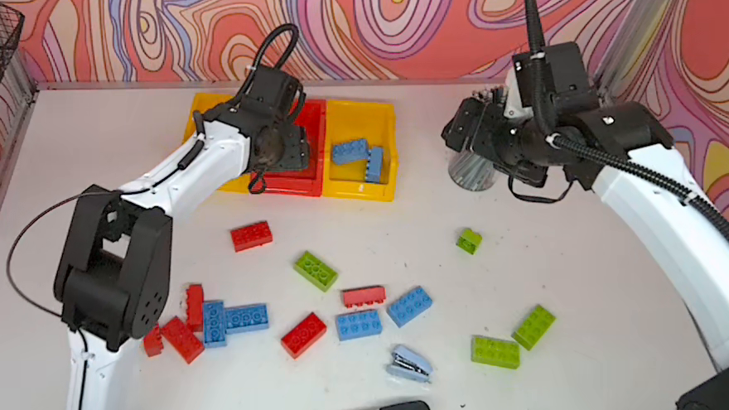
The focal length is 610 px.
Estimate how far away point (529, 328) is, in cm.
89.3
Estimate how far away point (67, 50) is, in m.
1.213
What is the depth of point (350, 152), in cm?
109.3
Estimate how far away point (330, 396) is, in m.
0.852
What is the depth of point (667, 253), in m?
0.500
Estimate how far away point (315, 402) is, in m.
0.837
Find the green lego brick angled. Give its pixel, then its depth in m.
(538, 322), 0.901 m
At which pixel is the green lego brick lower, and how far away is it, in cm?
(501, 354), 86.7 cm
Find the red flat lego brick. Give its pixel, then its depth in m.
(358, 296), 0.925 m
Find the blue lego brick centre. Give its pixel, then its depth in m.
(359, 323), 0.902 m
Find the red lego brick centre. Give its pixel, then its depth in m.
(296, 340), 0.878 m
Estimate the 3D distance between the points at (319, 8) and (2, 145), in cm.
67.7
